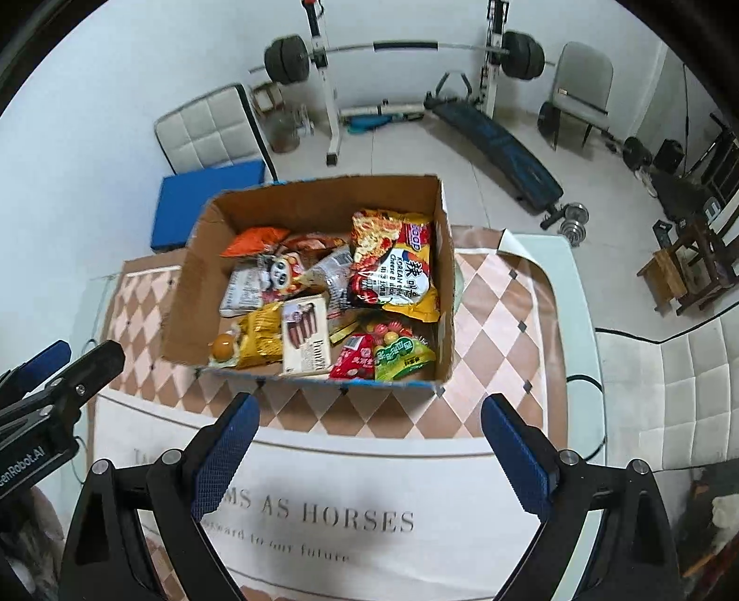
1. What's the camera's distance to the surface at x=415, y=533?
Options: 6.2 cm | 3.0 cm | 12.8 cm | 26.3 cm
26.3 cm
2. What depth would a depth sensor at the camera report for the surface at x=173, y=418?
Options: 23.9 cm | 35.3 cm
35.3 cm
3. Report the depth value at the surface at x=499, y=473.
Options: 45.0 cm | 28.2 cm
28.2 cm
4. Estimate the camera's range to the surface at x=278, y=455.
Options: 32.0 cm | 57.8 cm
32.0 cm
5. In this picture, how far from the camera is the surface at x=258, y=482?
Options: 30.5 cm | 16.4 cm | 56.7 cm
30.5 cm
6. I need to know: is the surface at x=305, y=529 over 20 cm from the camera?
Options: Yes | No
Yes
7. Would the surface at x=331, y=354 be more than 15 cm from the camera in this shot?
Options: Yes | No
Yes
